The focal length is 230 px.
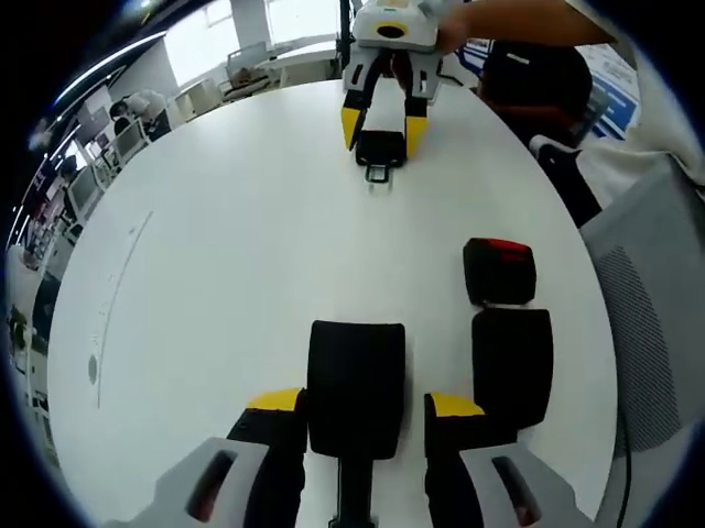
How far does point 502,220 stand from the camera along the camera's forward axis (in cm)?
18.6

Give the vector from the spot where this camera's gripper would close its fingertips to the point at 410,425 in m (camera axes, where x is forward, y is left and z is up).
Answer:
(0.003, -0.025, -0.028)

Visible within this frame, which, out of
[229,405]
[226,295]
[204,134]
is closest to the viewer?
[229,405]

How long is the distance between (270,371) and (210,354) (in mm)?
51

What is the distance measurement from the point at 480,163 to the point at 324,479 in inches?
13.13

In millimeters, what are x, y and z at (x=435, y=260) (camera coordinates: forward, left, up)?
(168, -54, 16)

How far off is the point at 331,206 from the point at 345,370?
142 mm

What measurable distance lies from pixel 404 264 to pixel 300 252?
0.080 meters

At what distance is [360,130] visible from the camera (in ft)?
0.700

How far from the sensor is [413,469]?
10.5 cm

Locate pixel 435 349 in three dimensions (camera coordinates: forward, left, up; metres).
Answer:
(0.138, -0.046, -0.043)

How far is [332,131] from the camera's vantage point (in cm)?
26.2

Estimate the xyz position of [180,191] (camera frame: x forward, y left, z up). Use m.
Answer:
(0.234, 0.254, 0.124)

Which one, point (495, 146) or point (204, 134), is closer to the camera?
point (495, 146)

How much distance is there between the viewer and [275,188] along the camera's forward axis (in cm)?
21.2

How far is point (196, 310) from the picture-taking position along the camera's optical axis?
6.09 inches

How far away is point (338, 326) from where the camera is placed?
11.6 cm

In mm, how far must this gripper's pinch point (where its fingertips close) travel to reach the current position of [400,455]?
51

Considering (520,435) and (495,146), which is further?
(495,146)

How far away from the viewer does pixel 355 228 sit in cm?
18.4

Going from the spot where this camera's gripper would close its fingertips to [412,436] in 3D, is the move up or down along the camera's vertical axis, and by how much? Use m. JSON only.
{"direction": "down", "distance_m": 0.035}

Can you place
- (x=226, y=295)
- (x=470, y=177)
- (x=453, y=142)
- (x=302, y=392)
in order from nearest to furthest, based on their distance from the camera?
(x=302, y=392) < (x=226, y=295) < (x=470, y=177) < (x=453, y=142)

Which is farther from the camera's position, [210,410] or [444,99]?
[444,99]

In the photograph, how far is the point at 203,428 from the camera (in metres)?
0.112

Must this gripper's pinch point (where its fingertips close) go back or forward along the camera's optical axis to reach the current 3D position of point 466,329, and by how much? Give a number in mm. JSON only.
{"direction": "forward", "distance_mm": 28}

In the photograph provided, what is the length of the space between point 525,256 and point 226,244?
0.239 metres

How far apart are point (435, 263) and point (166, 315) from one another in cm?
23.4
